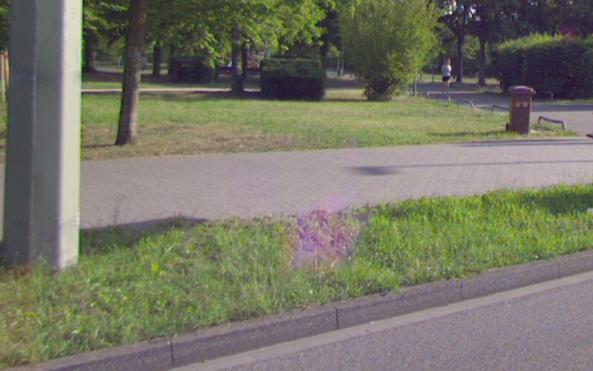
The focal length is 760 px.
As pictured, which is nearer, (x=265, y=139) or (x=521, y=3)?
(x=265, y=139)

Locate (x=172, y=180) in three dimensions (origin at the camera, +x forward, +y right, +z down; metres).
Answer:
(8.75, -1.29, -0.08)

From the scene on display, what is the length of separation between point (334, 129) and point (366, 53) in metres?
13.9

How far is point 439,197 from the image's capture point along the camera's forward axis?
7.45 meters

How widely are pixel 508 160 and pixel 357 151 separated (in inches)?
86.2

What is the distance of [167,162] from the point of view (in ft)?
32.4

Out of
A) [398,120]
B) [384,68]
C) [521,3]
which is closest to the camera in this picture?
[398,120]

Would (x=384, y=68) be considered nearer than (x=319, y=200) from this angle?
No

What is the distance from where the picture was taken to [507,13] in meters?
46.0

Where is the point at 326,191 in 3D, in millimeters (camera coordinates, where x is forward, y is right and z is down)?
(8218, 336, 61)

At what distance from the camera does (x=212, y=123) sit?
1623 cm

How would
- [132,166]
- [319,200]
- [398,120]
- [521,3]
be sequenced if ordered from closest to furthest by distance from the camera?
[319,200]
[132,166]
[398,120]
[521,3]

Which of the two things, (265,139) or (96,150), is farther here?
(265,139)

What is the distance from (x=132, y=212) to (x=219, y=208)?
2.39 feet

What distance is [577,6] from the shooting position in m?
44.4

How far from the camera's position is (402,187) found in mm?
8515

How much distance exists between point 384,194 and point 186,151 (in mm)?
3850

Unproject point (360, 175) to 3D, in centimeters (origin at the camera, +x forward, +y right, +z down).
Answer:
(917, 77, -11)

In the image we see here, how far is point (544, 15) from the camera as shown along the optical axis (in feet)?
153

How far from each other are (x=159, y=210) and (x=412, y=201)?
88.3 inches

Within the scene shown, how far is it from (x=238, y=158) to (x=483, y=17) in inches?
1579

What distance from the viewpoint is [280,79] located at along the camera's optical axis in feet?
89.1

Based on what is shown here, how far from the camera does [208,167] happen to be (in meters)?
9.47
